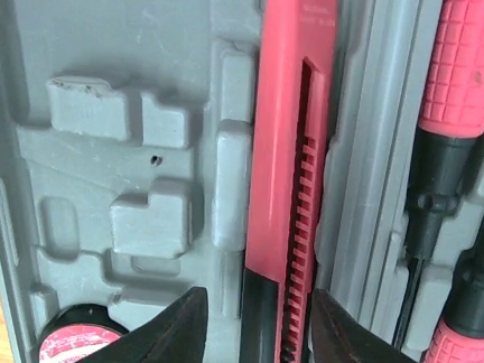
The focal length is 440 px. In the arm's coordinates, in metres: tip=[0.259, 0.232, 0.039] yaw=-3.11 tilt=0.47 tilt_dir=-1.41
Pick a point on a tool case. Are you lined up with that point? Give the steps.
Tool case: at (95, 163)
Spot straight below the gripper: (259, 300)
Gap right in the image ≈ -0.057 m
Gap up in the image ≈ 0.044 m
Image right, in the arm's axes = (cos(yaw), sin(yaw)) = (cos(-3.11), sin(-3.11)) = (-1.000, -0.032)
Image up, in the arm's axes = (-sin(yaw), cos(yaw)) = (0.032, -1.000)
Move = gap right × image right + gap up × image up = -0.057 × (-1.000, -0.032) + 0.044 × (0.032, -1.000) = (0.058, -0.042) m
Target = tip + move = (0.259, 0.232) + (0.058, -0.042) = (0.317, 0.190) m
Length of the move = √(0.058² + (-0.042)²) = 0.072 m
Lined up (within 0.02 m)? 0.072 ≥ 0.02, so no
